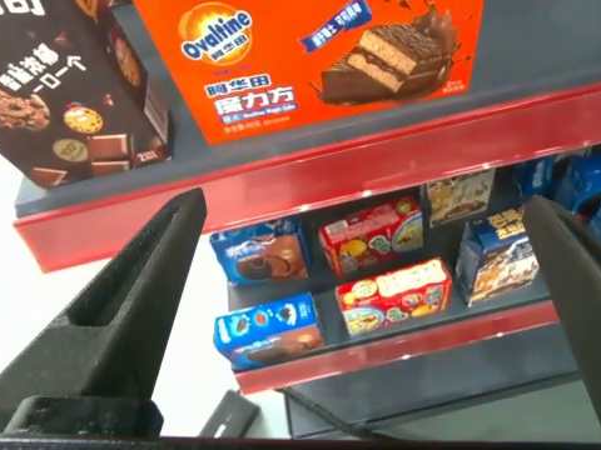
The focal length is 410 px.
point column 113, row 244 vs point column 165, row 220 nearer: point column 165, row 220
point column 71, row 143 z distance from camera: 25.2 centimeters
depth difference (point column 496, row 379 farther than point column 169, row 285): 77.6 centimeters
